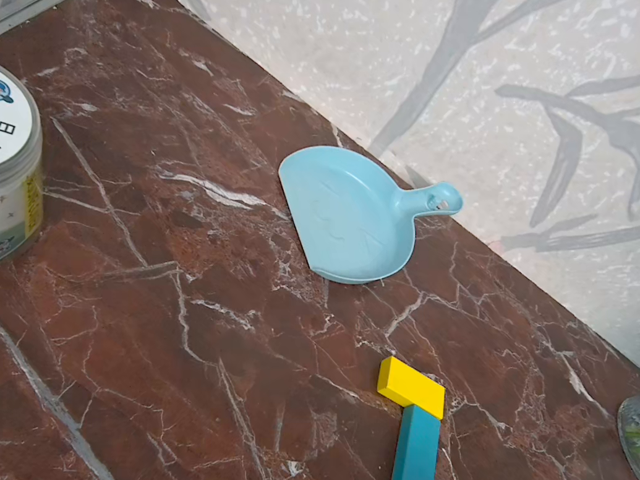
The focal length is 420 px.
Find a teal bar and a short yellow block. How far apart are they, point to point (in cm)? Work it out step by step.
Teal bar: at (414, 470), depth ≈ 32.8 cm
Short yellow block: at (411, 386), depth ≈ 36.1 cm
Difference across the image ≈ 5.6 cm
Depth difference = 36.1 - 32.8 = 3.3 cm
Straight-line distance = sqrt(difference across the image^2 + depth difference^2) = sqrt(5.6^2 + 3.3^2) = 6.5 cm
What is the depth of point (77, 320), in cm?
28.2
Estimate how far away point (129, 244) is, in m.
0.321
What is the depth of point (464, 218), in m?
0.531
